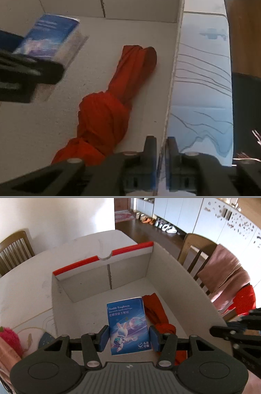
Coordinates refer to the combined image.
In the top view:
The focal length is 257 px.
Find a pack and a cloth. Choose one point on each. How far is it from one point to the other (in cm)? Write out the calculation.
Pack: pixel (53, 36), depth ≈ 20.2 cm
Cloth: pixel (112, 101), depth ≈ 22.4 cm
Difference in the image plane ≈ 7.4 cm
Depth difference = 22.4 - 20.2 = 2.2 cm
Distance = √(difference in the image plane² + depth difference²) = √(7.4² + 2.2²) = 7.7 cm
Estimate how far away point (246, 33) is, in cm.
132.3
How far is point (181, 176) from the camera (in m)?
0.092
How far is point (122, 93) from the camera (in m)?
0.236
